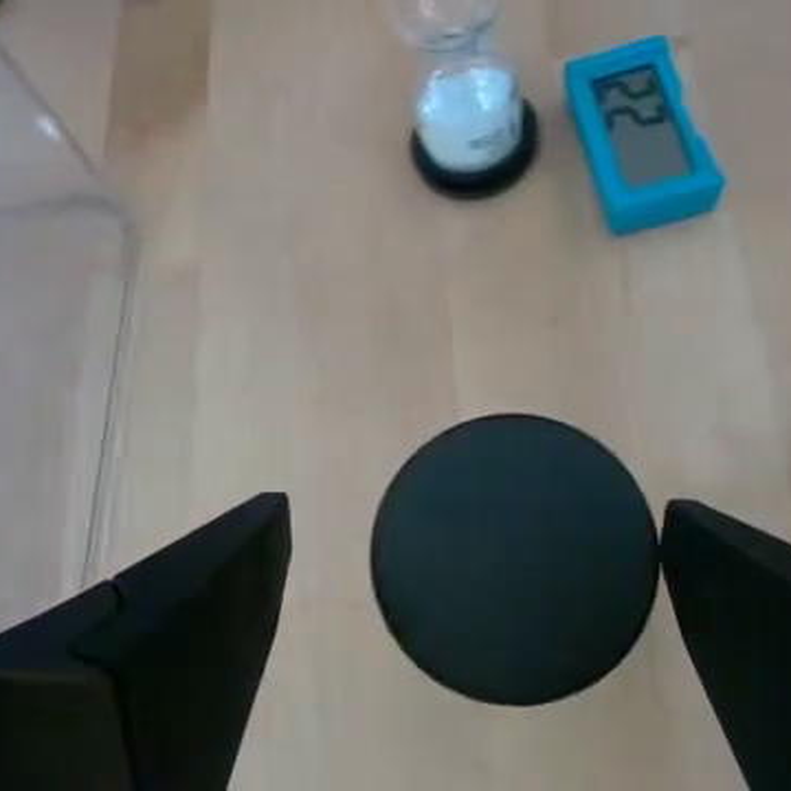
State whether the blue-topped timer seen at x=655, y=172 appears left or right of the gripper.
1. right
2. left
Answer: 1
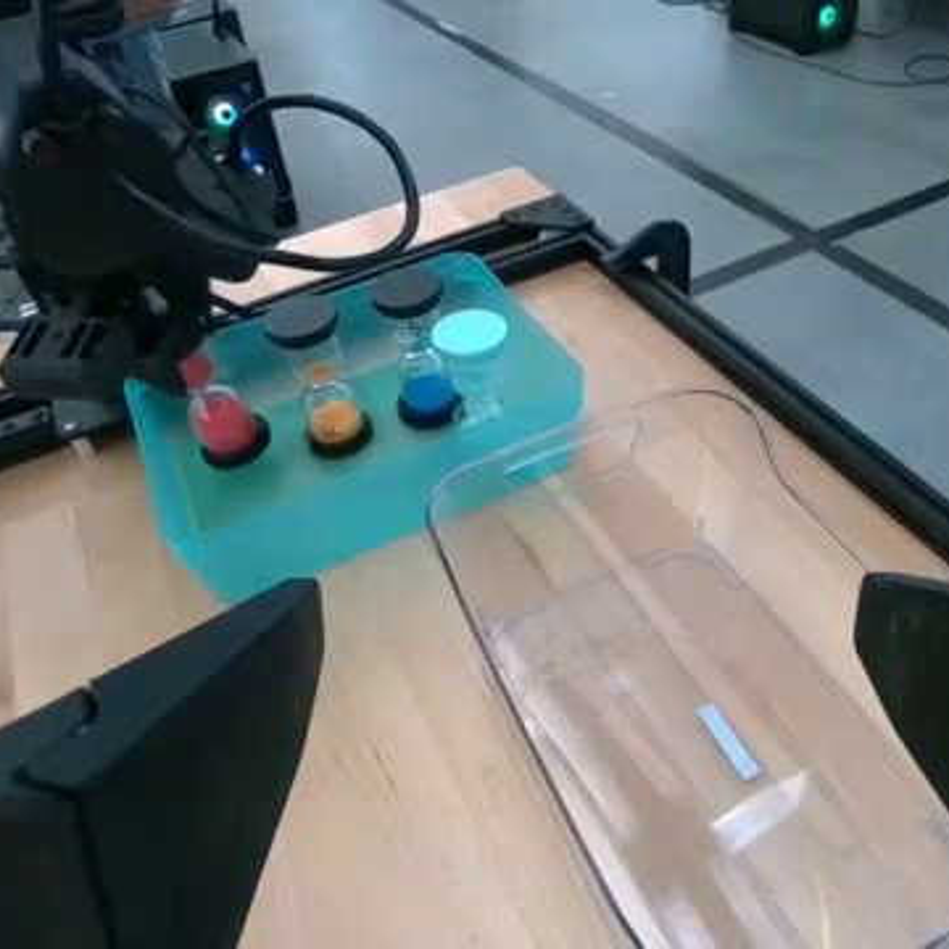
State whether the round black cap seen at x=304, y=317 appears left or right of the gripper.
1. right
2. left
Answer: 2
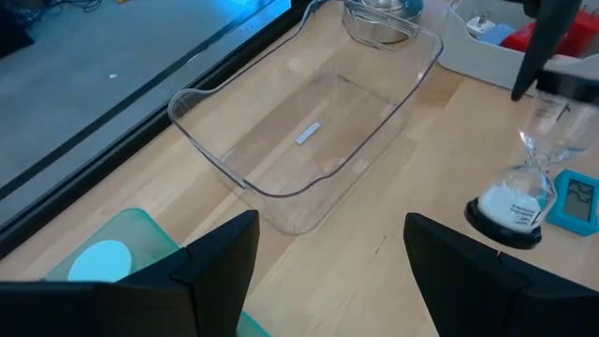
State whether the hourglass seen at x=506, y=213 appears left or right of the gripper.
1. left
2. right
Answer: 2
